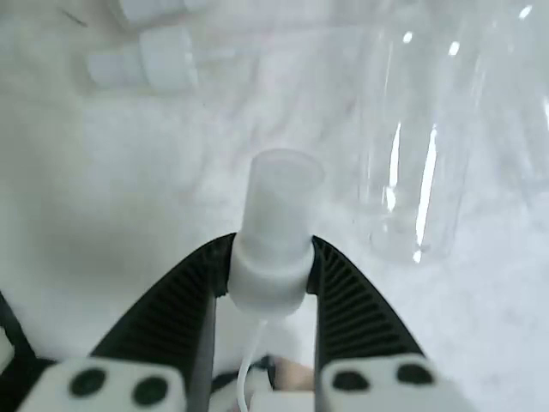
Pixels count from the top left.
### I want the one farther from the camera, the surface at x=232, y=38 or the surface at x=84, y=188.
the surface at x=84, y=188

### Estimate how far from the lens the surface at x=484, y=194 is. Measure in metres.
0.188 m

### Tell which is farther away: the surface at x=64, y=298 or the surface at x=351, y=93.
the surface at x=64, y=298

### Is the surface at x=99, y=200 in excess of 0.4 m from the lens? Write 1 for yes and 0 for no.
0

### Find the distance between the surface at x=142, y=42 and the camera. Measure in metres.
0.162 m

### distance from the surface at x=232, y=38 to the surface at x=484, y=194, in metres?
0.137 m

